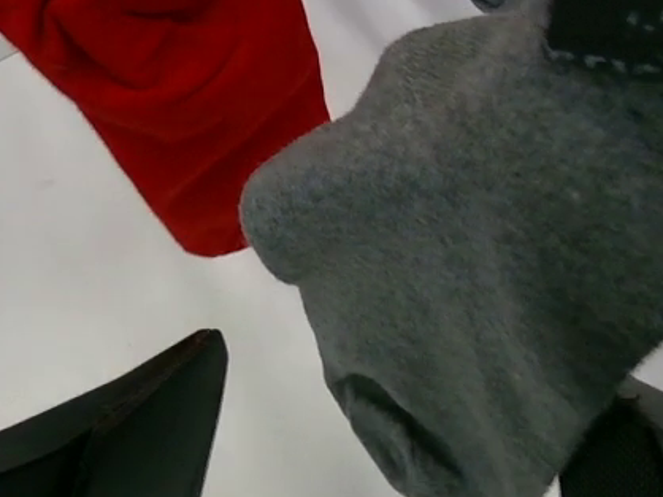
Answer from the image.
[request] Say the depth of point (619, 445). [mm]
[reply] Close to 92 mm.
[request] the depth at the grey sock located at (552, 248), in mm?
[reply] Close to 71 mm.
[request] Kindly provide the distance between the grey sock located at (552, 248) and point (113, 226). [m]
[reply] About 0.405 m apart.
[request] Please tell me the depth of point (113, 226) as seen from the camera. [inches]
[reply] About 17.1 in.
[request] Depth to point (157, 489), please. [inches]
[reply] It's about 4.2 in away.
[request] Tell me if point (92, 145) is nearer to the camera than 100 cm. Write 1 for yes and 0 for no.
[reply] 1
